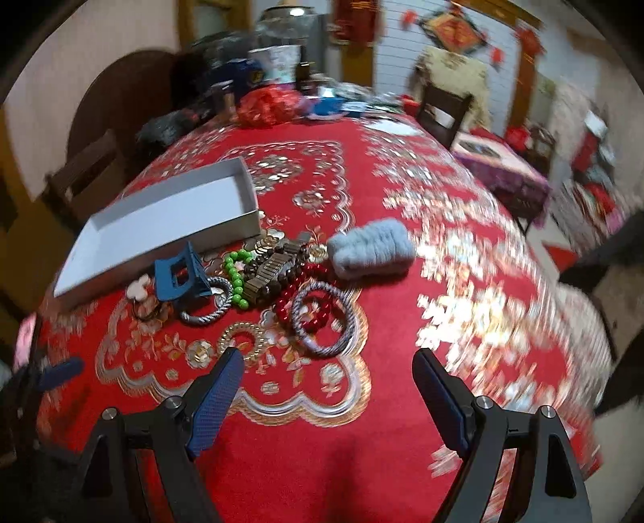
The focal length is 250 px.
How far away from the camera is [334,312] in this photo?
21.9cm

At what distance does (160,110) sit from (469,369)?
1.673 metres

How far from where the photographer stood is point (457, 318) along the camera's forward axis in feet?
0.694

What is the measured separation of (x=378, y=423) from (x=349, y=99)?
1.086m

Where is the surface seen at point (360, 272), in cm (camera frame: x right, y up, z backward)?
(3.4, 1.2, -23.3)

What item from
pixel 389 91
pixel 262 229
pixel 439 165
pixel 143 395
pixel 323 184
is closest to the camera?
pixel 143 395

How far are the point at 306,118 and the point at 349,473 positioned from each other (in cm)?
88.4

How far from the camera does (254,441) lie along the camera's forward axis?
0.489 feet

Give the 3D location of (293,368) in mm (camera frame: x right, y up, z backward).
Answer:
(-24, -64, -187)

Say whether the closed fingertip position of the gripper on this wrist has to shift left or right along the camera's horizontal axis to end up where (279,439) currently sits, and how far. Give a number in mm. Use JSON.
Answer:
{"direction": "left", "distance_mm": 33}

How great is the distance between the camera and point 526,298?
0.222 metres

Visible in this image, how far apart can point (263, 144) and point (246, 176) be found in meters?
0.247

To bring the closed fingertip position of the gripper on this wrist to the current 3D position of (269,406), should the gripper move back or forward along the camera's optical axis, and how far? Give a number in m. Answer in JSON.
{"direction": "forward", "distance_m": 0.038}

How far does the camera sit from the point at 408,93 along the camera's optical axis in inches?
80.72

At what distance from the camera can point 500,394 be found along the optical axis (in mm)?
160

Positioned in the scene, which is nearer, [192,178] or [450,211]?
[450,211]

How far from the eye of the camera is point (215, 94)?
0.638 metres

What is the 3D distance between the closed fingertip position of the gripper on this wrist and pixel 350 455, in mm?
84

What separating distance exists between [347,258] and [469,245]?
0.177 m

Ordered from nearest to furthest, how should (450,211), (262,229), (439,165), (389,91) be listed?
(262,229) < (450,211) < (439,165) < (389,91)

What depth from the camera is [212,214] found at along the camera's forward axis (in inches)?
12.79

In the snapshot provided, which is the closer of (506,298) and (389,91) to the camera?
(506,298)

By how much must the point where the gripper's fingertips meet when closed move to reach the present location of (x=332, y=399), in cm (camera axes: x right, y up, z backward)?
(0.5, -4.7, -4.2)

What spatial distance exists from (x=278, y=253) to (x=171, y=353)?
148 mm

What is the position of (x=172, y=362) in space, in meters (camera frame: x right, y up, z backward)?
(-0.137, -0.069, -0.186)

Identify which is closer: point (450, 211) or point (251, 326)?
point (251, 326)

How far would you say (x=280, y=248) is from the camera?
0.850 feet
